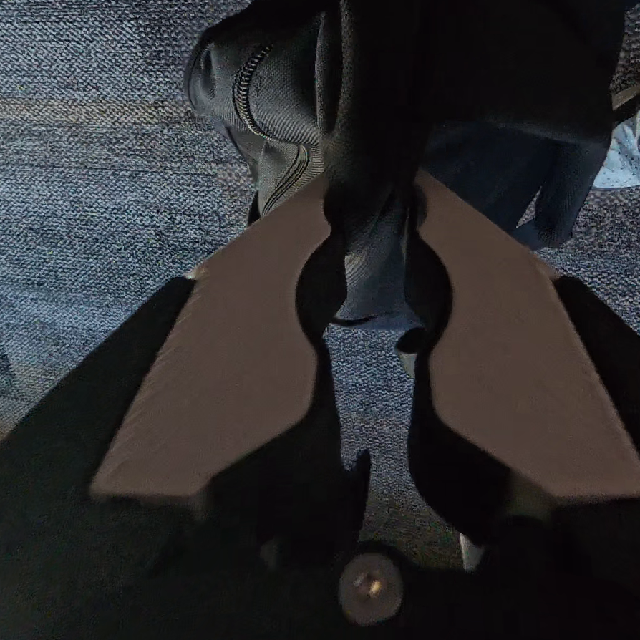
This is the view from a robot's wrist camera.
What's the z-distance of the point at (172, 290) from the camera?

9.5 cm

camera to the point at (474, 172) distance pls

14.5 cm

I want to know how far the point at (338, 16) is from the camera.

9.5 cm

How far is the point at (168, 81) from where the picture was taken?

70.7 cm

